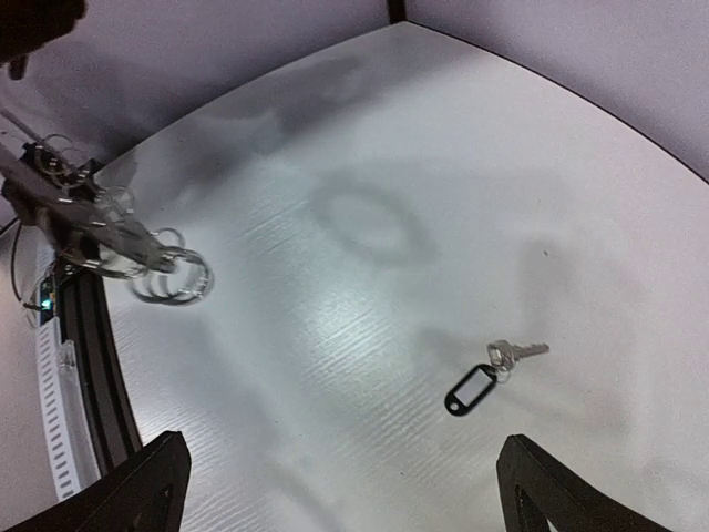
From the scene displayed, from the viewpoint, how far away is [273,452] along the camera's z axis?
10.52 inches

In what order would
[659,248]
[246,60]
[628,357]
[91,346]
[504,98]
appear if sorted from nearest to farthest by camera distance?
1. [628,357]
2. [659,248]
3. [91,346]
4. [504,98]
5. [246,60]

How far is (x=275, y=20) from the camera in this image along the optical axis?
608 mm

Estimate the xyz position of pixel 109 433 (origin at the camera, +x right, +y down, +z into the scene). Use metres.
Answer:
(-0.226, 0.160, 0.291)

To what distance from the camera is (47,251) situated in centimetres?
47.3

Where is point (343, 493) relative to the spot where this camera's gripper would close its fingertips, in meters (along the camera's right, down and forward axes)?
(-0.001, 0.112, 0.148)

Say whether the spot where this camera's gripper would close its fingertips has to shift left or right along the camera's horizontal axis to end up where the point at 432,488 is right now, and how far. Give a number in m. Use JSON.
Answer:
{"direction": "right", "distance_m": 0.062}

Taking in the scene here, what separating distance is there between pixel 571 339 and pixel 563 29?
48.0cm

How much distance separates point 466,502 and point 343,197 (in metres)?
0.317

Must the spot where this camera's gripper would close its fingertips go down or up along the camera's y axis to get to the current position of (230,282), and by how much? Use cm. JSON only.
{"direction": "up", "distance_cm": 3.6}

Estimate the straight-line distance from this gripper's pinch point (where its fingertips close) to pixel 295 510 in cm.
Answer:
19.6

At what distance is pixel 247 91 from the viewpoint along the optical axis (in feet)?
2.006

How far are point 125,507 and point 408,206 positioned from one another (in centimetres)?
36.1

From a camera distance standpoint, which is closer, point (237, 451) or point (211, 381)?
point (237, 451)

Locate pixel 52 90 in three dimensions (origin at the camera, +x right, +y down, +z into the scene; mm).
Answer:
(-499, -301, 465)

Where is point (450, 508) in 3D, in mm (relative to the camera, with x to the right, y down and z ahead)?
(74, 169, 222)

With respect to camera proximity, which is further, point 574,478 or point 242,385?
point 242,385

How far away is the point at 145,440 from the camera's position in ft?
0.935

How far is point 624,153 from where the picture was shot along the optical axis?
38.0cm

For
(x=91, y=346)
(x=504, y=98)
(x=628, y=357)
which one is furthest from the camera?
(x=504, y=98)

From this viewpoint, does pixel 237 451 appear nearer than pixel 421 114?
Yes

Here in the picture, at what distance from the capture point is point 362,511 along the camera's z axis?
0.760ft

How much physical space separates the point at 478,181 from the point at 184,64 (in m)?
0.543

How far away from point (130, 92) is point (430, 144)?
1.717 feet

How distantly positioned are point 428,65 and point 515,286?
427 mm

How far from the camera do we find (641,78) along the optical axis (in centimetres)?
37.1

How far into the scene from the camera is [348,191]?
1.356 feet
